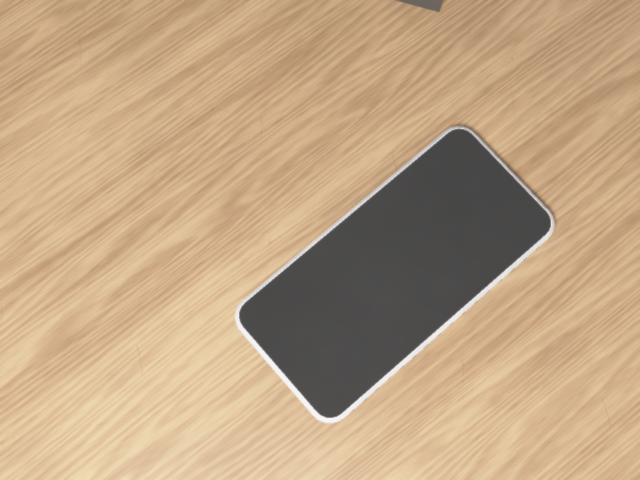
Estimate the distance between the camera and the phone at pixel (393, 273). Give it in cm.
About 56.5 centimetres.

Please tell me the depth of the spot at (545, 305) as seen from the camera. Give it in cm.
About 57.0 centimetres.

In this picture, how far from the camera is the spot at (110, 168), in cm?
About 58.7 centimetres.

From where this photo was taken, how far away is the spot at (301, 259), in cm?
About 56.6 centimetres.

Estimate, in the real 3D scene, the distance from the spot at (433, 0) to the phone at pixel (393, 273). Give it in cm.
About 15.0 centimetres.

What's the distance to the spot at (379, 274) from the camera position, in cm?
About 56.5 centimetres.

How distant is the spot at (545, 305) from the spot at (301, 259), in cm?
About 12.5 centimetres.

